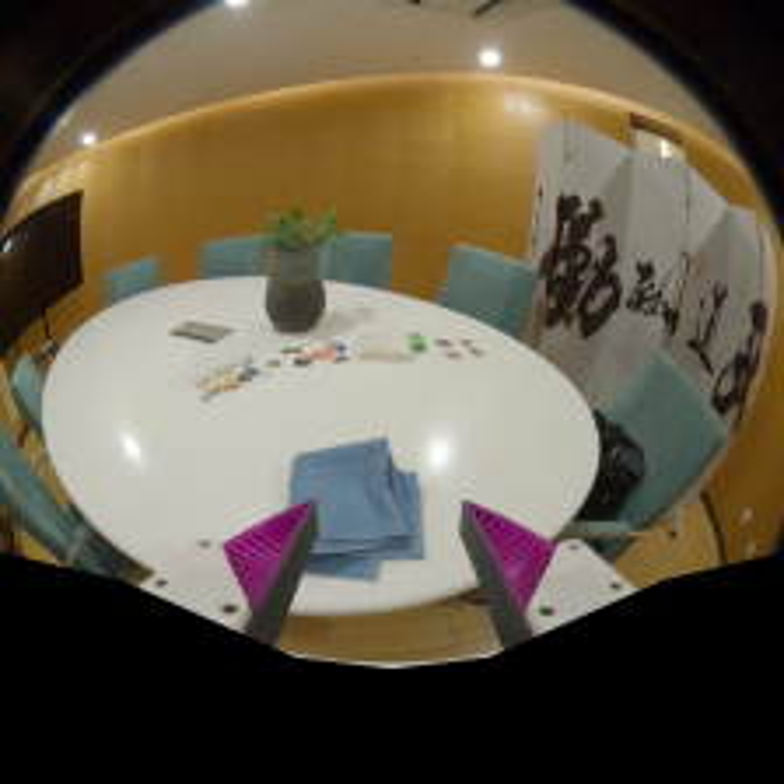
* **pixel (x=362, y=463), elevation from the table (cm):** 4.8
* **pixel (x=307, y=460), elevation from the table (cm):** 4.2
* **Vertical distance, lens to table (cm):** 41.4
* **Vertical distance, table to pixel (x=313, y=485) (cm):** 3.0
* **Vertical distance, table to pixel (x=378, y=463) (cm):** 5.6
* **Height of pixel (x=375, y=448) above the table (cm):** 6.2
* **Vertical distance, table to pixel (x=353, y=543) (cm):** 1.7
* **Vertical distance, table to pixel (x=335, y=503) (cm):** 2.3
